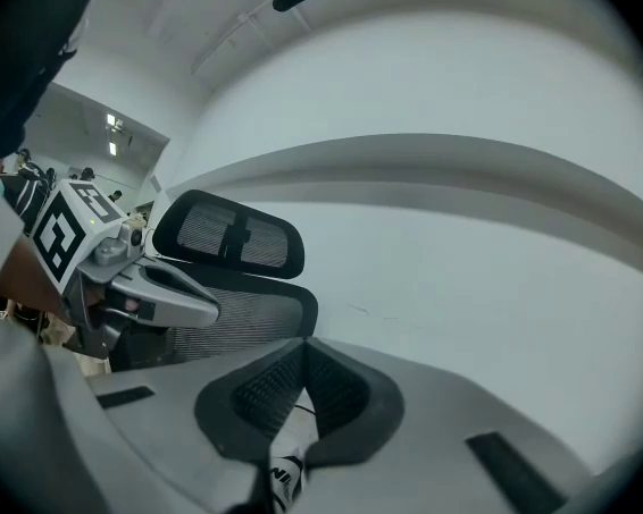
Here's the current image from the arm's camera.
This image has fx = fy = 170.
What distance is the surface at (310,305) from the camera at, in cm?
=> Looks like 50.4 centimetres.
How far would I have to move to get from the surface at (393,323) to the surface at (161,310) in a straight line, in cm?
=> Roughly 51.4 centimetres.
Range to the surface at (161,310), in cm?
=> Somewhere near 10.9 centimetres.
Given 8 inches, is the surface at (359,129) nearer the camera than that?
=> no
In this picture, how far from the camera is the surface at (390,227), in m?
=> It's 0.504 metres away.
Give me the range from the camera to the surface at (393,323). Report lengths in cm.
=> 46.4 centimetres.
